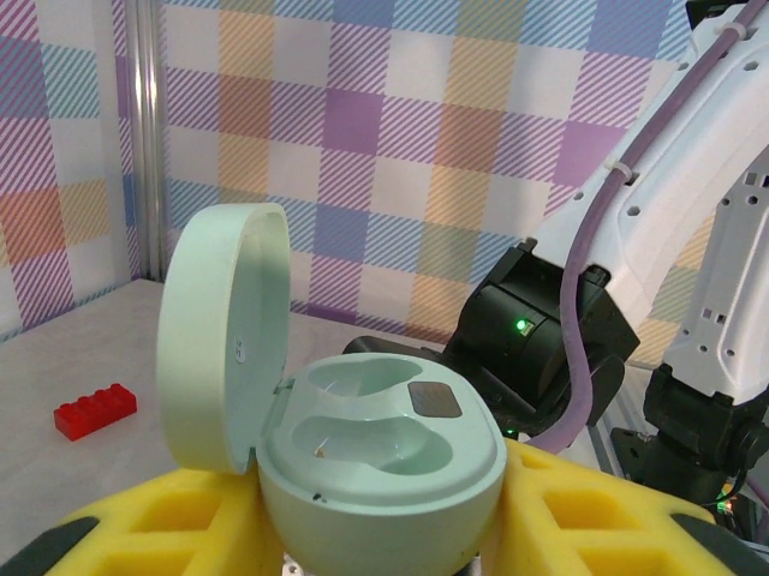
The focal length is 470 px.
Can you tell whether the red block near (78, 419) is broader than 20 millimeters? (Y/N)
Y
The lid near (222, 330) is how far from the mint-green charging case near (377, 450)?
0.033 meters
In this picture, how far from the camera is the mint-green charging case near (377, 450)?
0.073 meters
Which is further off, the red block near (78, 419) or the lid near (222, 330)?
the red block
